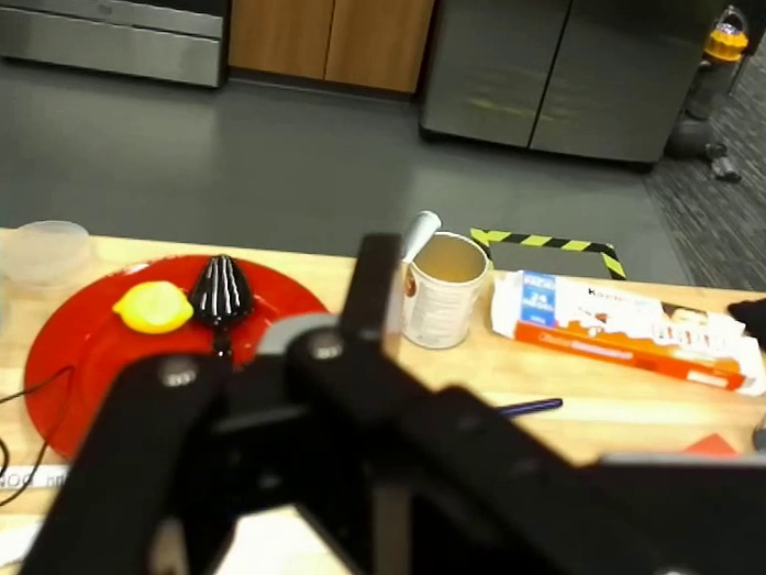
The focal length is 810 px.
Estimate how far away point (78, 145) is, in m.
2.708
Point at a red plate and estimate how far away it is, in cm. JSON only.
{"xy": [87, 342], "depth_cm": 71.5}
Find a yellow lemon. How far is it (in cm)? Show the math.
Pixel: (155, 309)
Edge pixels: (130, 328), (178, 288)
Size in pixels = √((178 - 130)² + (328 - 288)²) = 62 px
Physical size ≈ 5.3 cm
Distance from the camera = focal length · physical size / size in pixels = 810 · 5.3 / 62 = 69.2 cm
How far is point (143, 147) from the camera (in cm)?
276.4
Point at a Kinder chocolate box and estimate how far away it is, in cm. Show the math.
Pixel: (600, 323)
Edge pixels: (492, 297), (762, 360)
Size in pixels = √((762 - 492)² + (360 - 297)²) = 277 px
Physical size ≈ 29.2 cm
Distance from the camera = focal length · physical size / size in pixels = 810 · 29.2 / 277 = 85.4 cm
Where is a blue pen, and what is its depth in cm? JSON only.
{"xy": [536, 406], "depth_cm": 77.0}
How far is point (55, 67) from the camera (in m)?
3.081
